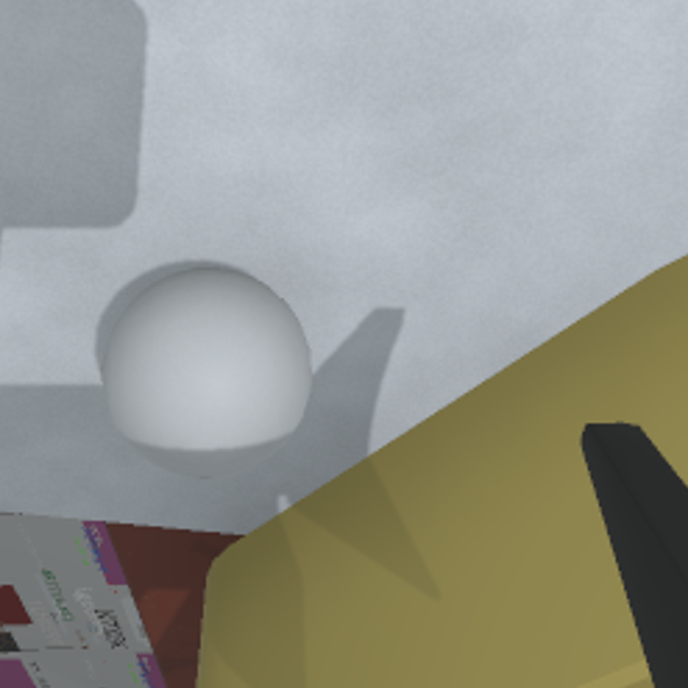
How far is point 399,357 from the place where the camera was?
0.18 m

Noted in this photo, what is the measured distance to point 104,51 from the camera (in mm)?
128

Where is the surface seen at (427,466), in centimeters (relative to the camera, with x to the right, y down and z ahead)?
(1.8, 2.7, 18.2)

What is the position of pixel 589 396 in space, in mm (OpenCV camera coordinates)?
(47, 10, 160)

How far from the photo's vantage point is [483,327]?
0.17 metres

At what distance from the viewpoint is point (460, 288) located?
166 millimetres

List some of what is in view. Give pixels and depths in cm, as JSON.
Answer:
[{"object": "bin", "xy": [530, 619], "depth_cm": 14.4}]

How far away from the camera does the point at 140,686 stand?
156.2 cm

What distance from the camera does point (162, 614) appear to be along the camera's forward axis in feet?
0.81

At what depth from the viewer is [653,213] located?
15.6 cm

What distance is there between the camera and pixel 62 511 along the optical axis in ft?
0.68
